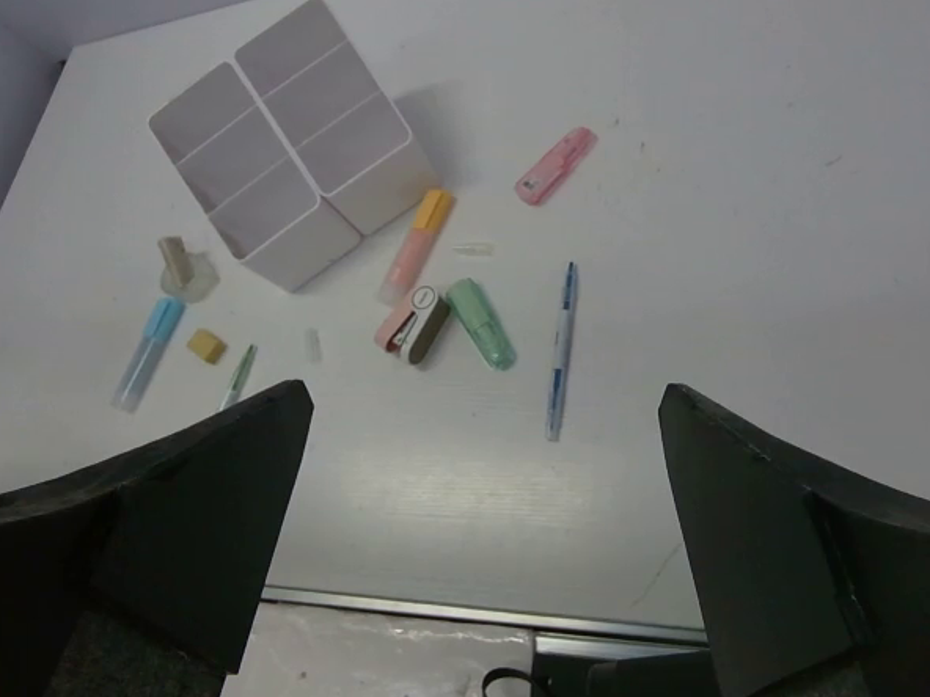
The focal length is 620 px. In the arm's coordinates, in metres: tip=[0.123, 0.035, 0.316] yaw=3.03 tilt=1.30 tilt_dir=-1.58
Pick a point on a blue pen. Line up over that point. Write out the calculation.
Blue pen: at (566, 317)
Spot straight below the gripper: (648, 521)
Error right in the image ≈ -0.050 m
Error up in the image ≈ 0.153 m
Image right, in the arm's axes = (cos(yaw), sin(yaw)) = (cos(3.03), sin(3.03)) = (-0.994, 0.111)
Image up, in the arm's axes = (-sin(yaw), cos(yaw)) = (-0.111, -0.994)
Move = error right × image right + error up × image up = -0.050 × (-0.994, 0.111) + 0.153 × (-0.111, -0.994) = (0.033, -0.158) m
Goal = tip + move = (0.123, 0.035) + (0.033, -0.158) = (0.156, -0.123) m
Distance to move = √(0.033² + (-0.158)²) = 0.161 m
Already lined up (within 0.02 m)? 0.161 ≥ 0.02, so no
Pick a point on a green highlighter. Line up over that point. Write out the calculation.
Green highlighter: at (468, 302)
Spot straight below the gripper: (648, 521)
Error right in the image ≈ -0.128 m
Error up in the image ≈ 0.174 m
Image right, in the arm's axes = (cos(yaw), sin(yaw)) = (cos(3.03), sin(3.03)) = (-0.994, 0.111)
Image up, in the arm's axes = (-sin(yaw), cos(yaw)) = (-0.111, -0.994)
Move = error right × image right + error up × image up = -0.128 × (-0.994, 0.111) + 0.174 × (-0.111, -0.994) = (0.108, -0.187) m
Goal = tip + move = (0.123, 0.035) + (0.108, -0.187) = (0.231, -0.152) m
Distance to move = √(0.108² + (-0.187)²) = 0.216 m
Already lined up (within 0.02 m)? 0.216 ≥ 0.02, so no
